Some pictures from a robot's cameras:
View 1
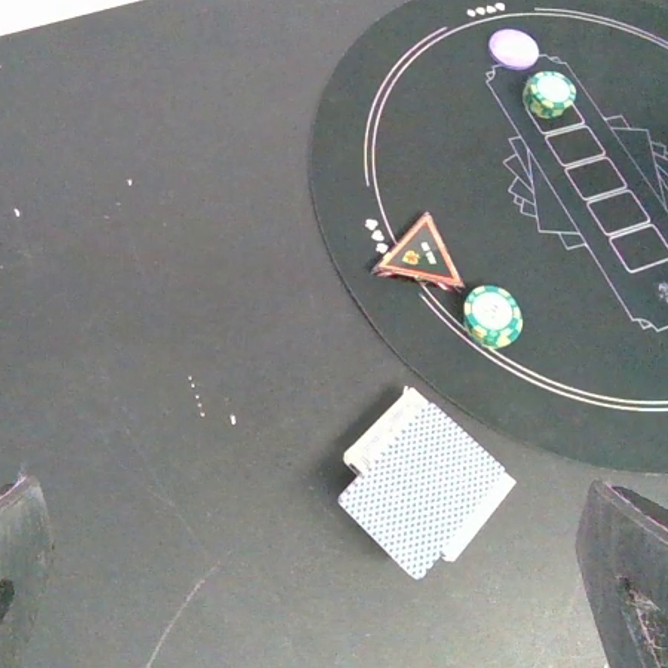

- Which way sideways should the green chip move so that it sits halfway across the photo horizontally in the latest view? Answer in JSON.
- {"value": "left"}
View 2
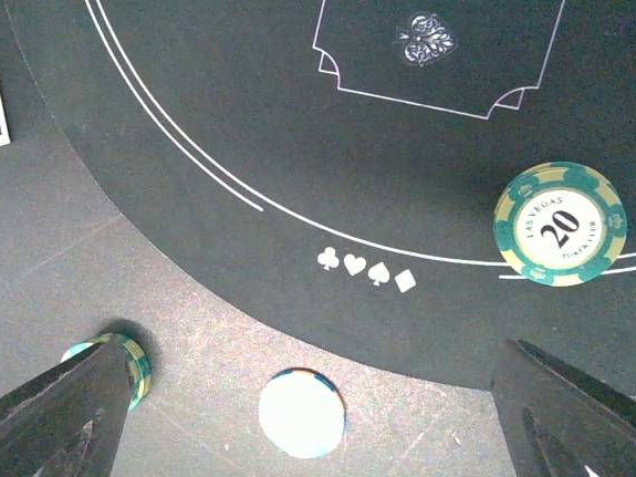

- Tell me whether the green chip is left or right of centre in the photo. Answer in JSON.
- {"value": "right"}
